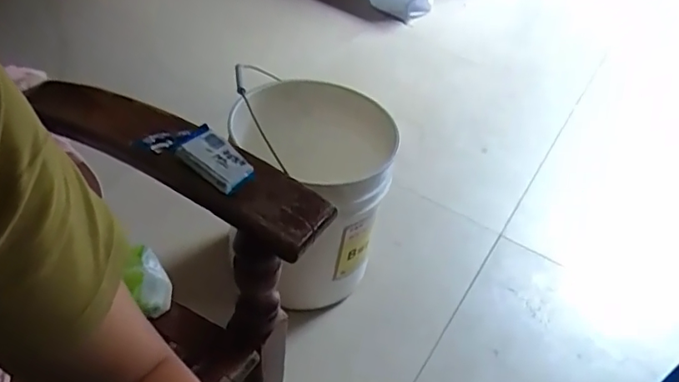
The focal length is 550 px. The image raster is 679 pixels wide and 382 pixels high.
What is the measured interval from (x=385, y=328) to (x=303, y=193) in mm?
732

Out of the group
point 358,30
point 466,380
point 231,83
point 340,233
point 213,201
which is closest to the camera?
point 213,201

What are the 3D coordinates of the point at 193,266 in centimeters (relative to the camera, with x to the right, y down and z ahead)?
(-31.4, 16.3, 119.5)

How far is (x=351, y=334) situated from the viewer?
3.985ft

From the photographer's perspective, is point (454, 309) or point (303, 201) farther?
point (454, 309)

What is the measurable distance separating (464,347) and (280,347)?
1.658ft

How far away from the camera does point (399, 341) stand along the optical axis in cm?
119.2

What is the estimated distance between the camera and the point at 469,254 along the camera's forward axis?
131.8cm

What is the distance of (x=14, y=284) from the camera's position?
23.3cm

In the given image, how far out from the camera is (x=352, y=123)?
1.109 metres

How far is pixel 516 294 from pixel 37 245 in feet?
3.678

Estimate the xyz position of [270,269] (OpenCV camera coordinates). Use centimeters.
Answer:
(-7.3, 8.3, 58.5)

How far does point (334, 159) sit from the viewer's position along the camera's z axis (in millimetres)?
1209

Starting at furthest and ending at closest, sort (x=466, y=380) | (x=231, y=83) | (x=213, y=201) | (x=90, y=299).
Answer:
1. (x=231, y=83)
2. (x=466, y=380)
3. (x=213, y=201)
4. (x=90, y=299)

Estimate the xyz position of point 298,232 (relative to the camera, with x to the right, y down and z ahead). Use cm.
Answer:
(-4.0, 4.0, 53.2)

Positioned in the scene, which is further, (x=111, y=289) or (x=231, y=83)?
(x=231, y=83)

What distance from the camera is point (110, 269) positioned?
279mm

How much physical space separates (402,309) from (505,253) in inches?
11.36

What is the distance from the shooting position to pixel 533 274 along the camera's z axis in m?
1.293

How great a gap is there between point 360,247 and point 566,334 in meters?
0.482

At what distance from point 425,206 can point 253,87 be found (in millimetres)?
588

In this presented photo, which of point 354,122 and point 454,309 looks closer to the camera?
point 354,122

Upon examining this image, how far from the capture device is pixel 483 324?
116.8 centimetres
